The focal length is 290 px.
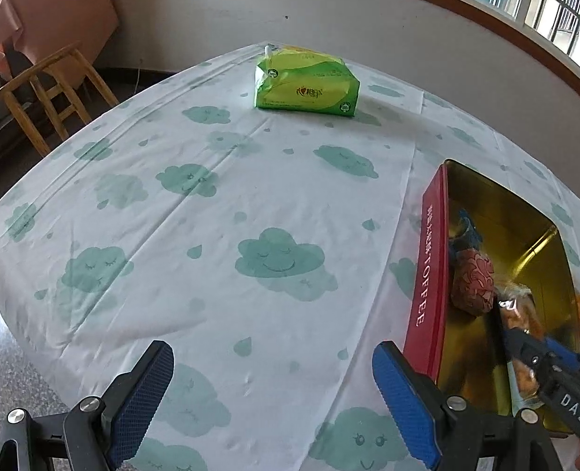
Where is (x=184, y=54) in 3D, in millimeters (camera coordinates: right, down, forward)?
(-609, -1123, 1426)

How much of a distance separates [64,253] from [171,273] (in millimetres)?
112

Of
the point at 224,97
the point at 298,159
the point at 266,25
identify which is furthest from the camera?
the point at 266,25

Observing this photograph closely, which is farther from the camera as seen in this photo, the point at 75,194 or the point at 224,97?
the point at 224,97

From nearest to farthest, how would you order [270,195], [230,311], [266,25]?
[230,311] < [270,195] < [266,25]

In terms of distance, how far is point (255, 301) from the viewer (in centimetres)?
19.6

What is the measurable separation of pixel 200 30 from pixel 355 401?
176.6cm

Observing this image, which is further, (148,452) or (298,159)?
(298,159)

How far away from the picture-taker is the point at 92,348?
0.515 ft

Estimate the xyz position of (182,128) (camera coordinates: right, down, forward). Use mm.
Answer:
(-127, -133, 319)

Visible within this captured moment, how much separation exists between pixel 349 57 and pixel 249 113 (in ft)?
3.352

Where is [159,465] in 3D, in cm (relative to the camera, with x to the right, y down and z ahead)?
(-7.8, 13.6, 11.9)

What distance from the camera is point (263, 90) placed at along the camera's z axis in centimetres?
33.6

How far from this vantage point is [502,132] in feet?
3.073

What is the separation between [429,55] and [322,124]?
3.205 feet

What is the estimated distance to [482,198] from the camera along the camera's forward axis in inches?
10.53

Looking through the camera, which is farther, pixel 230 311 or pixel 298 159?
pixel 298 159

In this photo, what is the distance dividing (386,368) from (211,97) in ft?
1.318

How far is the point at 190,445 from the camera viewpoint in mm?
131

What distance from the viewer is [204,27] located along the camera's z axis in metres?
1.247

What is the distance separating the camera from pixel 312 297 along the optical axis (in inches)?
7.99

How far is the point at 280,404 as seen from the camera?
15.5cm
